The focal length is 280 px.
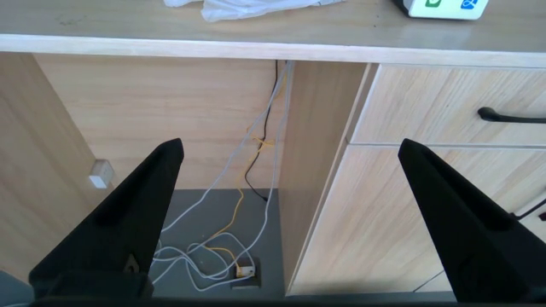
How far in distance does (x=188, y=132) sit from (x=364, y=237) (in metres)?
0.69

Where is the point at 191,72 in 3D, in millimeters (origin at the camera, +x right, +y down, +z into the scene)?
(-242, -260, 844)

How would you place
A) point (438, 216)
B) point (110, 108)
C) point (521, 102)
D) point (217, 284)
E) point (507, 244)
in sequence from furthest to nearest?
point (217, 284)
point (110, 108)
point (521, 102)
point (438, 216)
point (507, 244)

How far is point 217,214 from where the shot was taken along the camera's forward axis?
3.951 ft

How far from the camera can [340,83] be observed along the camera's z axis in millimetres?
411

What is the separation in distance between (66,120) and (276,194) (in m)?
0.81

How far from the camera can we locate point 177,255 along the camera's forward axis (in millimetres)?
1099

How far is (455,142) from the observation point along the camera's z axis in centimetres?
40.6

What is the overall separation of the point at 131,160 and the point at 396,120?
104.2 cm

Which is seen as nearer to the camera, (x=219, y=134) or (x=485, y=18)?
(x=485, y=18)

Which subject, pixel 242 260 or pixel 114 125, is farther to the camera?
pixel 242 260

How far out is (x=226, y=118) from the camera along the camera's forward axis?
97.6 cm

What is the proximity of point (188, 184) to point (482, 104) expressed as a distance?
3.636 ft

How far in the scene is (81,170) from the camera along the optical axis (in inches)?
39.81

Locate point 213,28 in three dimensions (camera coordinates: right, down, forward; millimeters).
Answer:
(-62, -137, 295)

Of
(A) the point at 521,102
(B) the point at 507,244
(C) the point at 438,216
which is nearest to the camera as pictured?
(B) the point at 507,244

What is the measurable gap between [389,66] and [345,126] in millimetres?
102

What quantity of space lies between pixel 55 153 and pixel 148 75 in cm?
38.0

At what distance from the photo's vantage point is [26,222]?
2.599ft

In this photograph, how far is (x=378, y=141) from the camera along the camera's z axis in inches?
15.58

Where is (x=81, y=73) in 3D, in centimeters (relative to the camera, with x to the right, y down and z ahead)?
(-56.1, -25.7, 83.5)

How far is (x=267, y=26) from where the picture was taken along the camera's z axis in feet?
1.00

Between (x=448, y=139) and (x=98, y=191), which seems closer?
(x=448, y=139)
